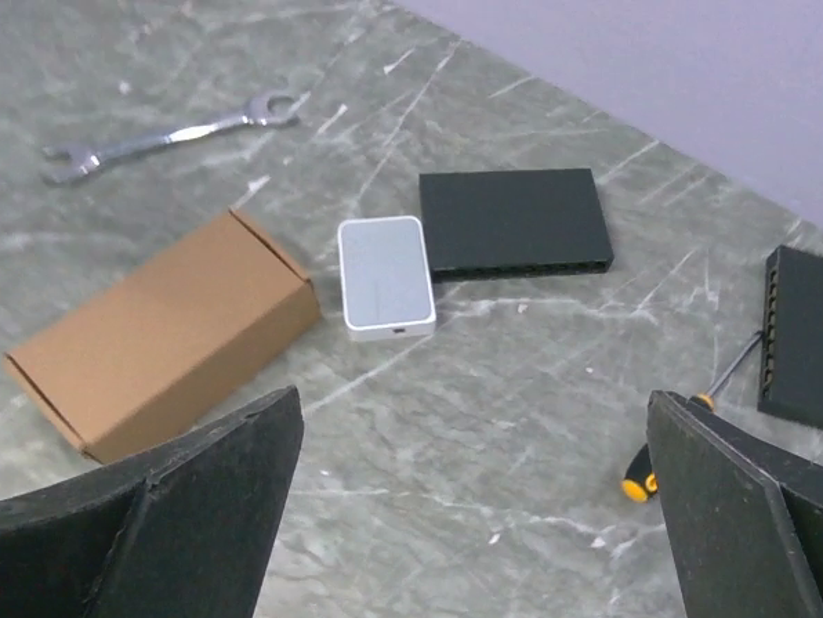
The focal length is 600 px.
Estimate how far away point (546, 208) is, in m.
0.528
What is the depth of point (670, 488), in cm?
12.8
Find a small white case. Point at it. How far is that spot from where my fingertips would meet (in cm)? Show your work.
Where the fingertips would meet: pixel (475, 404), depth ≈ 14.9 cm
Small white case: pixel (387, 293), depth ≈ 47.4 cm
Ahead = object depth − fingertip depth = 47.4 − 14.9 = 32.5 cm
Right of the fingertips ≈ -8.2 cm
Down from the fingertips ≈ -4.6 cm
Distance = √(ahead² + right² + down²) = √(32.5² + (-8.2)² + (-4.6)²) = 33.8 cm
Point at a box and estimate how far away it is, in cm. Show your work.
Position in the image: (148, 356)
Edge pixels: (126, 276), (212, 407)
Apparent size = √((212 − 126)² + (407 − 276)²) = 157 px
Real size ≈ 11.0 cm
Distance = focal length × real size / apparent size = 600 × 11.0 / 157 = 42.0 cm
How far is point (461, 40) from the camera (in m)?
0.650
